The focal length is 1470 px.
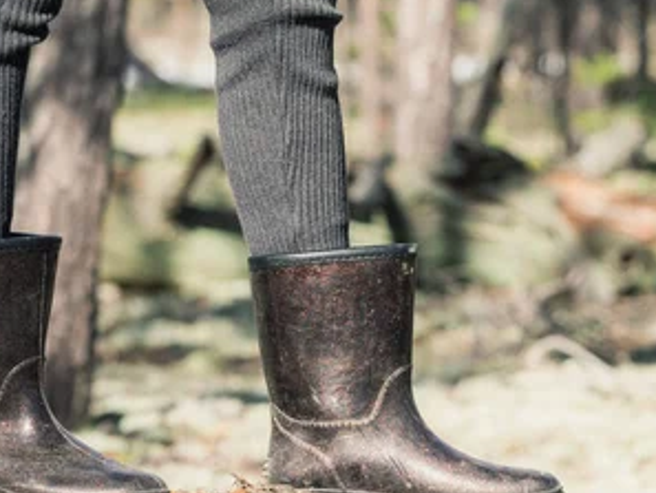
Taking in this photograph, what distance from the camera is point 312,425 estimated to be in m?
2.57

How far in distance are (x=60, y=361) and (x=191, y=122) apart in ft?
61.4

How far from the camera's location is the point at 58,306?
20.3 feet

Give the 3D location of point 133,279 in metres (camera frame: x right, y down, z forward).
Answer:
(-1.28, 0.22, 9.90)

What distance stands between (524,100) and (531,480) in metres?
28.7

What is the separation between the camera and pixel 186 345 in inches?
340

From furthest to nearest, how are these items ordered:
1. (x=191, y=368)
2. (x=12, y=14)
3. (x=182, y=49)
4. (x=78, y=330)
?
(x=182, y=49)
(x=191, y=368)
(x=78, y=330)
(x=12, y=14)

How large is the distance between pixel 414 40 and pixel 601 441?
8.93 meters

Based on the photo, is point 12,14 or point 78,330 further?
point 78,330

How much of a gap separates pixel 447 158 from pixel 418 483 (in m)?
8.19

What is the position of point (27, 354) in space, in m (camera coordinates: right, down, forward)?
(-0.51, 0.19, 2.56)

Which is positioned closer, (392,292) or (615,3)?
(392,292)

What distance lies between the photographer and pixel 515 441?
6.15m

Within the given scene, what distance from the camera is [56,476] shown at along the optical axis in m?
2.43

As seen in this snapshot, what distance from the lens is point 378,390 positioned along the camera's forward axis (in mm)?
2563

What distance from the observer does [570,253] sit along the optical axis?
10.2 meters

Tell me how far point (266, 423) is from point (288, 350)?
164 inches

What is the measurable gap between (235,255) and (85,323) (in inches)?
146

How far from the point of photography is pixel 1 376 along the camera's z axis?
100 inches

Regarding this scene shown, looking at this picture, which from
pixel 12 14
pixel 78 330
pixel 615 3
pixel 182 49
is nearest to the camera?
pixel 12 14

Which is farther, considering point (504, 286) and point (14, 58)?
point (504, 286)

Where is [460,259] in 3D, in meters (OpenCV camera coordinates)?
(0.93, 0.09, 10.33)

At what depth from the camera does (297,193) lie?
8.25ft
